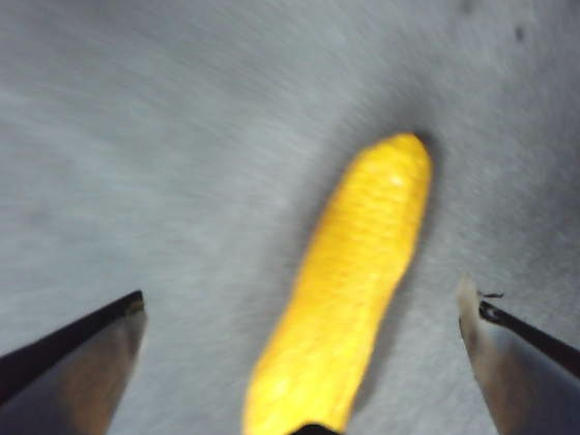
Prompt: Pick the nearer of the surface at x=146, y=186 and the surface at x=350, y=264.
[1] the surface at x=146, y=186 [2] the surface at x=350, y=264
Response: 2

Prompt: Straight-line distance, the surface at x=366, y=315 to the surface at x=295, y=20?
[1] 0.073 m [2] 0.132 m [3] 0.238 m
Response: 2

Prompt: the depth at the surface at x=235, y=105?
[1] 1.422 m [2] 0.213 m [3] 0.401 m [4] 0.755 m
Response: 2

Prompt: Of the two, the surface at x=366, y=315 and the surface at x=11, y=250, which one is farther back?
[1] the surface at x=11, y=250 [2] the surface at x=366, y=315
Response: 1

Prompt: Camera distance of the surface at x=107, y=198?
[1] 0.488 m [2] 0.224 m
Response: 2

Prompt: Say the depth of the surface at x=295, y=20.
[1] 0.097 m [2] 0.208 m
Response: 2

